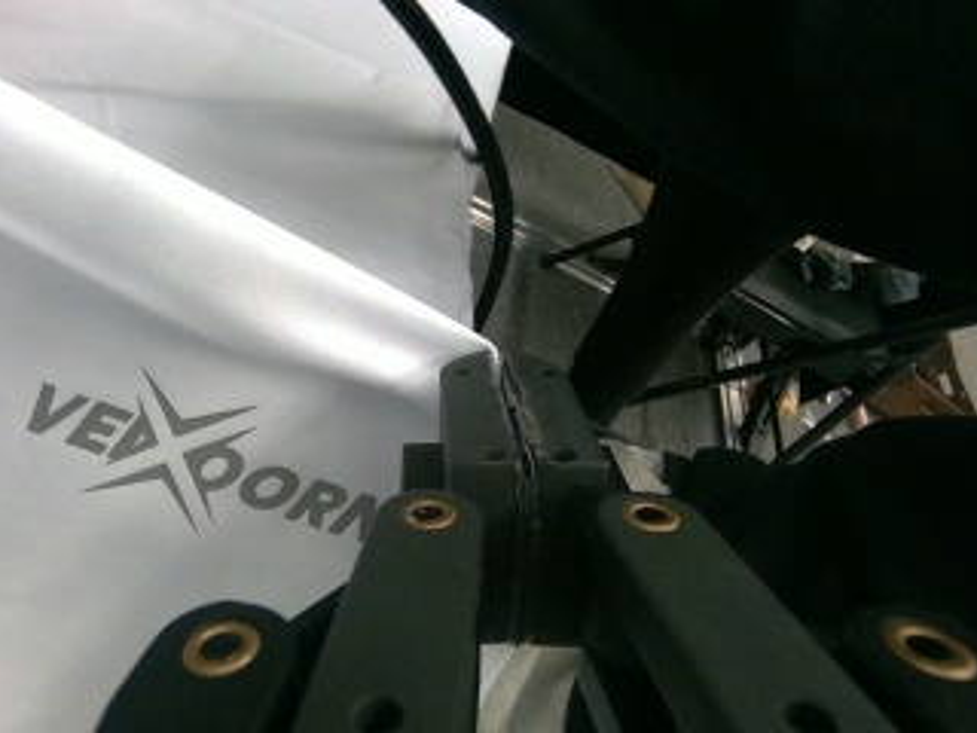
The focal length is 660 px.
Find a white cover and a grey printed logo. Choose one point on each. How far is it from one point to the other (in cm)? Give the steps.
White cover: pixel (19, 264), depth ≈ 16.9 cm
Grey printed logo: pixel (175, 450), depth ≈ 17.1 cm
Gap in the image plane ≈ 6.2 cm
Depth gap = 17.1 - 16.9 = 0.2 cm
Total distance = √(gap in the image plane² + depth gap²) = √(6.2² + 0.2²) = 6.2 cm
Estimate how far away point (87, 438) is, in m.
0.167
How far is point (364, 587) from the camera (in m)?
0.062
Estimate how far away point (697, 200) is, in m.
0.400
